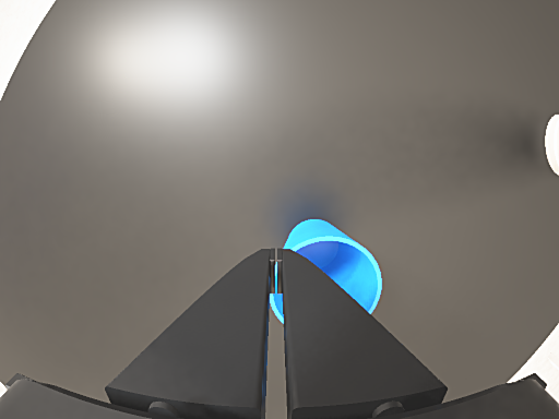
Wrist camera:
Operator: does pixel (6, 238) sit closer to the lens than pixel (313, 109) does
Write 1 for yes and 0 for no.
Robot: 0
Operator: From the camera, how far is the cup @ (334, 262)?
Robot: Approximately 11.6 inches.
Operator: Is pixel (194, 2) more remote from the camera than pixel (10, 277)? Write 1 for yes and 0 for no.
Robot: 0
Operator: Depth estimate for pixel (456, 249), please.
Robot: 11.8 inches.
